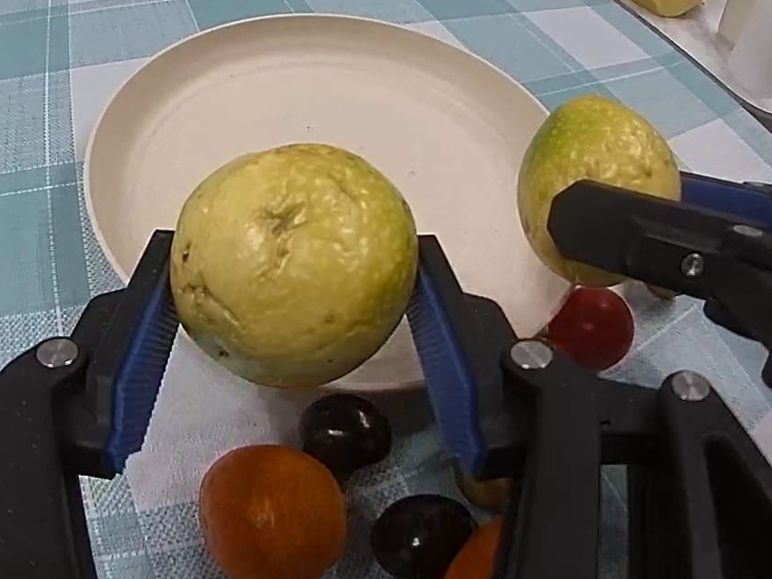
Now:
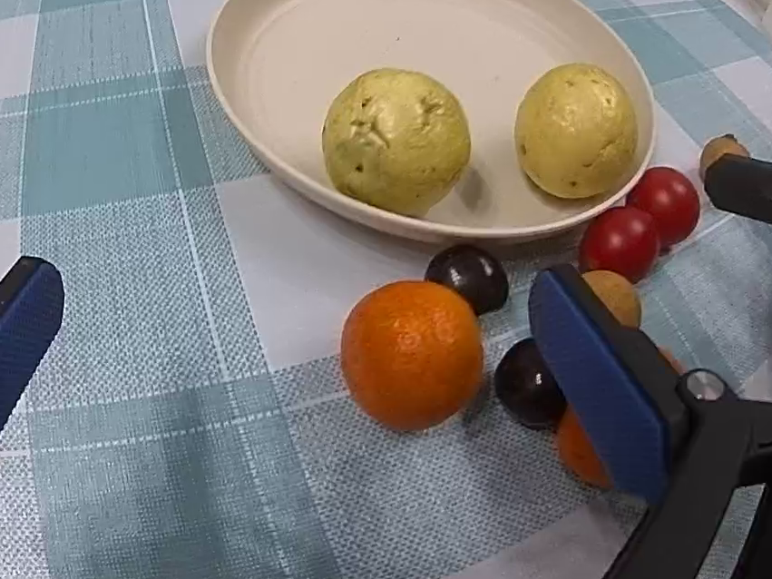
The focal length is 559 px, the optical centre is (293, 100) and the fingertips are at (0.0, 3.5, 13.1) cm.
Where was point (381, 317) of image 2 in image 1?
[232, 484]
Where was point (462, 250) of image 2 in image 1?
[337, 402]
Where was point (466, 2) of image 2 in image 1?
[390, 79]
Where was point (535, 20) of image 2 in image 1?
[464, 100]
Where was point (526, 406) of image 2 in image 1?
[403, 566]
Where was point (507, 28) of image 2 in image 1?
[433, 110]
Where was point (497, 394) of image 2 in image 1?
[373, 551]
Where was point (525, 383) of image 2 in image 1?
[402, 544]
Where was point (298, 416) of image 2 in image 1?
[164, 558]
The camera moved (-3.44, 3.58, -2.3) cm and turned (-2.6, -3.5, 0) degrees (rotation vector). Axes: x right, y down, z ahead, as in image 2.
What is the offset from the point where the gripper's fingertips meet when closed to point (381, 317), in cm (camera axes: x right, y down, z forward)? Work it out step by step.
Same point in image 1: (232, 484)
Lens distortion: too large to triangulate
Depth ~ 14.9 cm
Right of the camera ~ 2.5 cm
Down from the camera ~ 6.2 cm
From the fingertips = (right, down, depth) - fingertips = (2.5, 6.2, 14.9) - (0.0, 3.5, 13.1) = (2.5, 2.7, 1.8) cm
If I closed now, would that point be between the fingertips? no
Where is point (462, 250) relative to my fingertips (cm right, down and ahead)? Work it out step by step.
Same point in image 1: (337, 402)
Lens distortion: too large to triangulate
Depth ~ 18.2 cm
Right of the camera ~ 5.8 cm
Down from the camera ~ 5.2 cm
From the fingertips = (right, down, depth) - fingertips = (5.8, 5.2, 18.2) - (0.0, 3.5, 13.1) = (5.8, 1.7, 5.1) cm
If I closed now, would that point be between the fingertips? no
